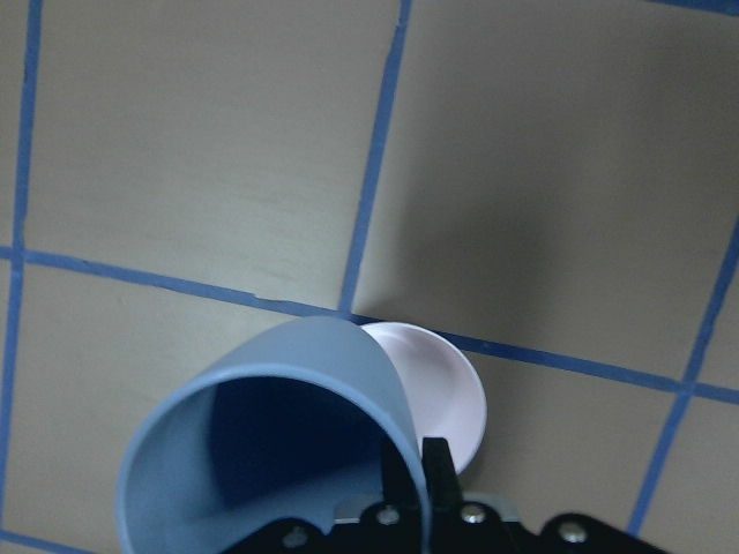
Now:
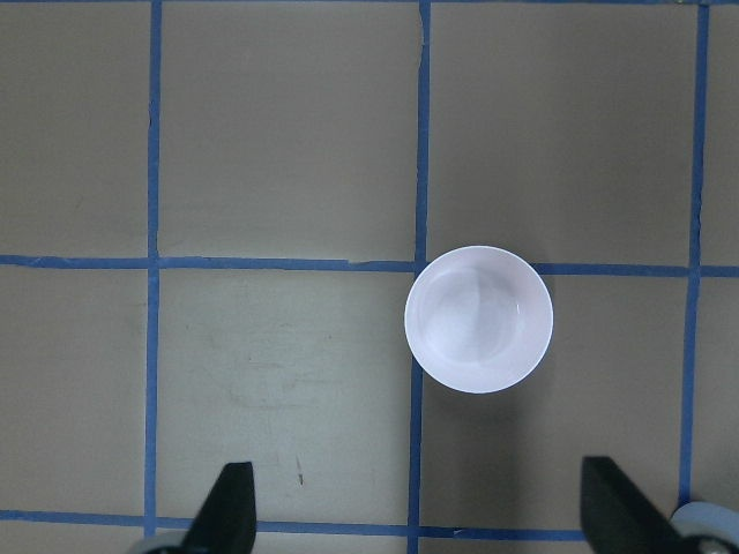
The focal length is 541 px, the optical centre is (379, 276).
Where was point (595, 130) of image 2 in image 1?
[604, 188]
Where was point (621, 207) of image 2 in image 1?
[614, 293]
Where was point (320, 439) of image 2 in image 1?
hidden
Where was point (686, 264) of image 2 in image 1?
[678, 378]
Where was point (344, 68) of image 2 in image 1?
[281, 41]
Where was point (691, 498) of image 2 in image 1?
out of view
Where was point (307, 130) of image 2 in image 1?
[222, 119]
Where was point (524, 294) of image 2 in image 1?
[463, 384]
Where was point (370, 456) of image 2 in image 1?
hidden
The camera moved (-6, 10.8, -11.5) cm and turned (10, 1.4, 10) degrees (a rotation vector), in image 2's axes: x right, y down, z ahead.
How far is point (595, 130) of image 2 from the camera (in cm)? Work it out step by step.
Match in image 1: (604, 188)
Lens distortion: small
Corrected for the turn = (604, 188) rotated by (-10, -1.4, -10) degrees = (575, 248)
Parallax in y = 248 - 130 = 118 px
Pixels from centre = 248 - 276 = -28 px
Depth = (focal length * move down - pixels from centre * move ahead) / parallax = (541 * 10.8 - (-28) * (-11.5)) / 118 = (5842.8 - 322) / 118 = 5520.8 / 118 = 46.8 cm
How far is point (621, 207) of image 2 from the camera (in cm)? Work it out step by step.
Match in image 1: (614, 293)
Lens distortion: small
Corrected for the turn = (614, 293) rotated by (-10, -1.4, -10) degrees = (609, 347)
Parallax in y = 347 - 207 = 140 px
Pixels from centre = 347 - 276 = 71 px
Depth = (focal length * move down - pixels from centre * move ahead) / parallax = (541 * 10.8 - 71 * (-11.5)) / 140 = (5842.8 - (-816.5)) / 140 = 6659.3 / 140 = 47.6 cm
